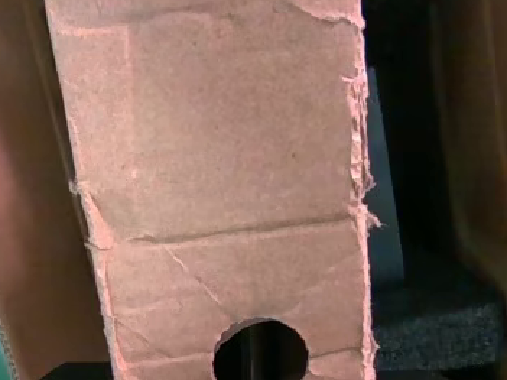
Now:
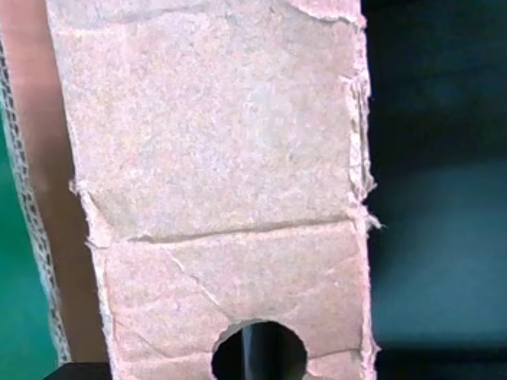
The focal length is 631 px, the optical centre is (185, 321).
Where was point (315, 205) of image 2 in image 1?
moved
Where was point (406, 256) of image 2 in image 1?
hidden
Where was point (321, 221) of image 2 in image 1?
moved
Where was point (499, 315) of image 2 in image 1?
hidden
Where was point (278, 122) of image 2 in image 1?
moved
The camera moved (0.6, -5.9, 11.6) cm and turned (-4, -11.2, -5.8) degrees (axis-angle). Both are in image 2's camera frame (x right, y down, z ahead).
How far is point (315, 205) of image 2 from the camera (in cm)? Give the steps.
Match in image 1: it moved, so can't triangulate
Estimated depth ≈ 11.5 cm
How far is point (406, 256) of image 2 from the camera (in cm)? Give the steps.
Match in image 1: hidden, so can't triangulate
Estimated depth ≈ 39.8 cm
